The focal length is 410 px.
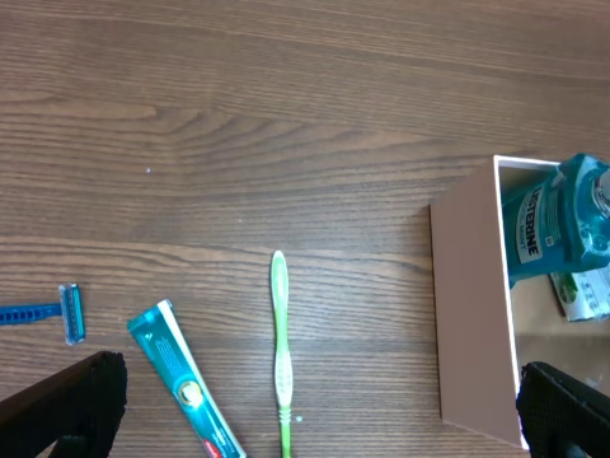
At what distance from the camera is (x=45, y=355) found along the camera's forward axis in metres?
0.297

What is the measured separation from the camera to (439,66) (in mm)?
426

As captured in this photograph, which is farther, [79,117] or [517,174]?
[79,117]

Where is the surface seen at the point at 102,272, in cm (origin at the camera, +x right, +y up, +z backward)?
(-15.4, -3.3, -31.9)

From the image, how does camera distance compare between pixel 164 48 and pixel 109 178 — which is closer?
pixel 109 178

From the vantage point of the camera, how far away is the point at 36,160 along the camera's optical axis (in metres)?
0.335

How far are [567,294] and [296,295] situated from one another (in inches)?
9.35

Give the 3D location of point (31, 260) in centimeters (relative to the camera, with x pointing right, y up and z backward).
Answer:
(-20.4, -2.3, -31.4)

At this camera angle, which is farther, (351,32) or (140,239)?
(351,32)

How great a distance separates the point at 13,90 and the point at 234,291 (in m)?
0.250

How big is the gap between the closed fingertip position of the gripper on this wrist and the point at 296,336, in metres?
0.238

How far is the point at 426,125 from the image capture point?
0.403 meters

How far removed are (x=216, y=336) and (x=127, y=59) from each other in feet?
0.846

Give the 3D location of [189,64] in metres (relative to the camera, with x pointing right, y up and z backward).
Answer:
(-0.105, 0.151, -0.382)

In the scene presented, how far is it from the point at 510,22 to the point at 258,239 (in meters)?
0.385

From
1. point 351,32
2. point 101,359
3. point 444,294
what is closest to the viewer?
point 101,359

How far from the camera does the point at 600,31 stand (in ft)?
1.573

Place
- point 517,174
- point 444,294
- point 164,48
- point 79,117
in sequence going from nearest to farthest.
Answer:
1. point 517,174
2. point 444,294
3. point 79,117
4. point 164,48

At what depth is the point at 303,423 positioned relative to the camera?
31.0cm

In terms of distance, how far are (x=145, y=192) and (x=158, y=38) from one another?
152 mm

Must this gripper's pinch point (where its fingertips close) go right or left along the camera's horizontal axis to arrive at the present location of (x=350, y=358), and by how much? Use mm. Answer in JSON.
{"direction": "right", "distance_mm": 34}

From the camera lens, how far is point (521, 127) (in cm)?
42.0

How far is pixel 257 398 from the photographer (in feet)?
1.017

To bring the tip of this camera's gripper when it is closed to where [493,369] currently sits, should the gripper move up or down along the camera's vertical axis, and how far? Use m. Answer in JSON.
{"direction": "down", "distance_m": 0.055}

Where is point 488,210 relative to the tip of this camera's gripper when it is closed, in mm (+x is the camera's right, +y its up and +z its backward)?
(123, 47, -182)

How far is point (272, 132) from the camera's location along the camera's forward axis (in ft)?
1.230

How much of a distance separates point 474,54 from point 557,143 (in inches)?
5.10
